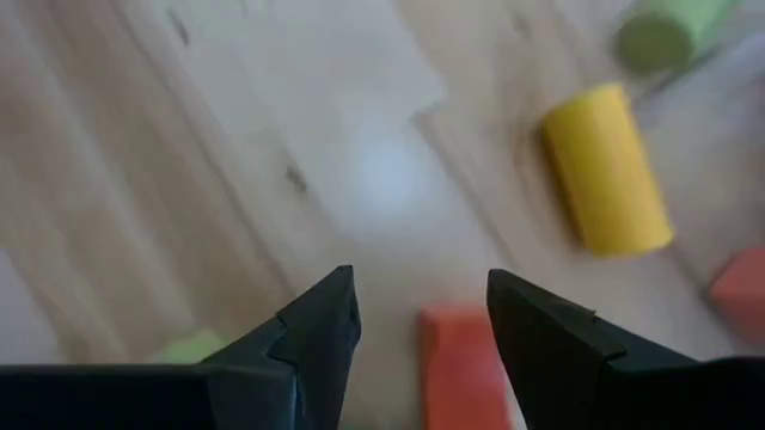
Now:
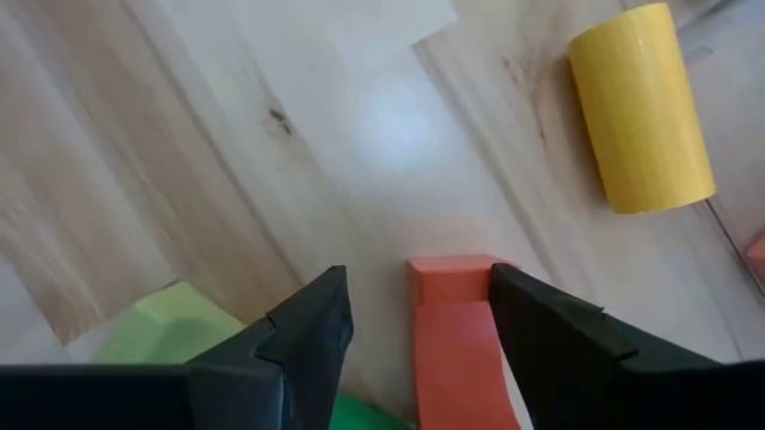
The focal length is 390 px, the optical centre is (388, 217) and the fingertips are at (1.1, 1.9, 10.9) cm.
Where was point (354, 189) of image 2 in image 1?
[363, 240]
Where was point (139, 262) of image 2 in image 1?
[163, 312]
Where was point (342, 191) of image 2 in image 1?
[352, 241]
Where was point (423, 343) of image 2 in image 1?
[432, 386]
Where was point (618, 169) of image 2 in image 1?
[591, 218]
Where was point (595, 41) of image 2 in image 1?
[566, 114]
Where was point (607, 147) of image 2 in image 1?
[581, 201]
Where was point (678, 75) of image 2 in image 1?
[633, 143]
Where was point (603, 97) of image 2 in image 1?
[573, 160]
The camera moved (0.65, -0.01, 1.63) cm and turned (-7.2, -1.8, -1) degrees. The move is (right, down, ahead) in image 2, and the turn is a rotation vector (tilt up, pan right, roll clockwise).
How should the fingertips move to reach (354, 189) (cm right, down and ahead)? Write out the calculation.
In image 1: (363, 240)
Lens distortion: small
Corrected for the turn = (363, 240) rotated by (7.2, 1.8, 1) degrees = (375, 191)
Shift in x = 375 - 354 = 21 px
Pixels from centre = 375 - 388 = -13 px
Depth = (focal length * move right - pixels from centre * move ahead) / shift = (390 * 0.65 - (-13) * 1.63) / 21 = (253.5 - (-21.19)) / 21 = 274.69 / 21 = 13.1 cm
Right of the camera = (x - centre x) * depth / focal length = (354 - 388) * 13.1 / 390 = -1.1 cm
Down from the camera = (y - centre y) * depth / focal length = (189 - 217) * 13.1 / 390 = -0.9 cm
Offset = (right, down, depth) - fingertips = (-1.1, -0.9, 13.1) - (1.1, 1.9, 10.9) = (-2.2, -2.8, 2.2) cm
Between the fingers? no
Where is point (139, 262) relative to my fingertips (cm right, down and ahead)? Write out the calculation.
In image 1: (163, 312)
Lens distortion: small
Corrected for the turn = (163, 312) rotated by (7.2, 1.8, 1) degrees = (182, 257)
Shift in x = 182 - 139 = 43 px
Pixels from centre = 182 - 388 = -206 px
Depth = (focal length * move right - pixels from centre * move ahead) / shift = (390 * 0.65 - (-206) * 1.63) / 43 = (253.5 - (-335.78)) / 43 = 589.28 / 43 = 13.7 cm
Right of the camera ~ -8.9 cm
Down from the camera ~ 1.6 cm
Offset = (right, down, depth) - fingertips = (-8.9, 1.6, 13.7) - (1.1, 1.9, 10.9) = (-10.0, -0.3, 2.8) cm
Between the fingers? no
